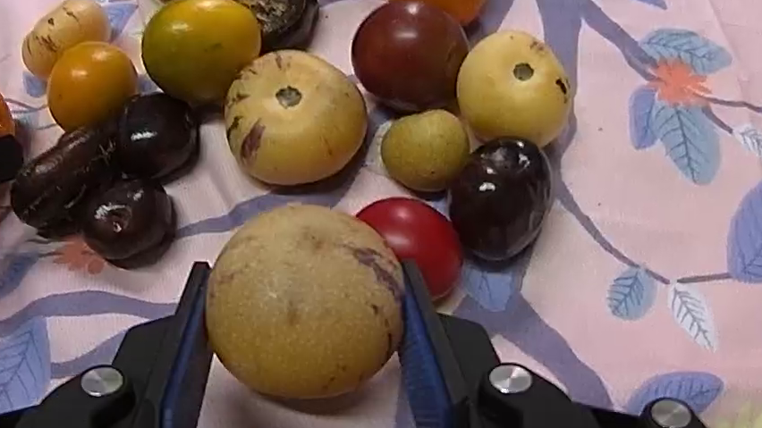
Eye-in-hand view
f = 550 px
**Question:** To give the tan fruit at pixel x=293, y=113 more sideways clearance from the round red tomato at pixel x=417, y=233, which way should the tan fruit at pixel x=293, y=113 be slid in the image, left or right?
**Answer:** left

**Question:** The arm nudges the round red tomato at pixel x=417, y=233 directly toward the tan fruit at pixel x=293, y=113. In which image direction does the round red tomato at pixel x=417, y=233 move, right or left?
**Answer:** left

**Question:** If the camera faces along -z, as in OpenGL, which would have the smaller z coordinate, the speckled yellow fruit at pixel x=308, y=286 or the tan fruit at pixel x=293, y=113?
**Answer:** the tan fruit

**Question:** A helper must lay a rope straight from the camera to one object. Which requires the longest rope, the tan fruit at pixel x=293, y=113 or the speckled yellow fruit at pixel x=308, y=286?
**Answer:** the tan fruit

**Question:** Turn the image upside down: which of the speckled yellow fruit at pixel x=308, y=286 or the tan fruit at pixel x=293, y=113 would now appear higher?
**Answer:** the speckled yellow fruit

